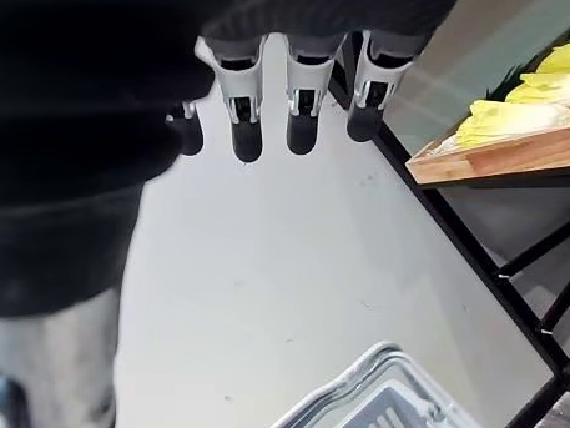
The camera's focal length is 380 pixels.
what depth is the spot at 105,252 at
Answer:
~6.3 cm.
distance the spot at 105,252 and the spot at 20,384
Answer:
~3.0 cm.
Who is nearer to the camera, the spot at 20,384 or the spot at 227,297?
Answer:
The spot at 20,384.
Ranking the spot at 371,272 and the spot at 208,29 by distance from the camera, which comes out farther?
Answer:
The spot at 371,272.
